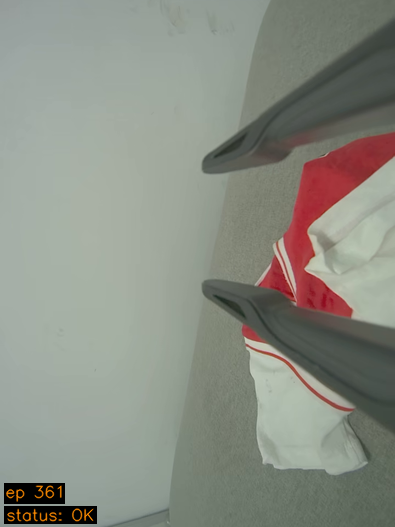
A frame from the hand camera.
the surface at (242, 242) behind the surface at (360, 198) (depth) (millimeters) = 222
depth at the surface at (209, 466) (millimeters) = 444
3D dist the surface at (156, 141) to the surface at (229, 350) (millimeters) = 451
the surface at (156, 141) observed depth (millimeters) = 569
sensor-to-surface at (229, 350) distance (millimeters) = 409
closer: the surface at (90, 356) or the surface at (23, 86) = surface at (23, 86)
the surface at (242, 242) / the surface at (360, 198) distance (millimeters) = 226
